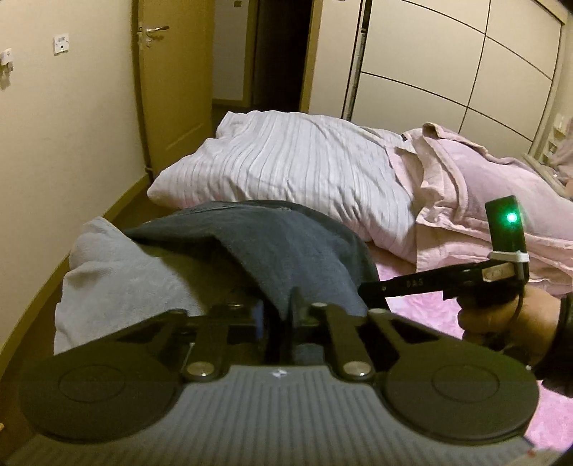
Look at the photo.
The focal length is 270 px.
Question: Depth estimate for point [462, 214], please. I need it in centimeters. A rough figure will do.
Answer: 48 cm.

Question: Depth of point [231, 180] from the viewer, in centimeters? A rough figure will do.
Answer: 58 cm.

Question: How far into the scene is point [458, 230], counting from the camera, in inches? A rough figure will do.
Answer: 19 in.

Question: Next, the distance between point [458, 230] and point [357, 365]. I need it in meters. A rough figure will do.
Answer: 0.54 m.

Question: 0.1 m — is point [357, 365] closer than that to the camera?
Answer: Yes.

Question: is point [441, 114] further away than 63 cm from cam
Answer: Yes.

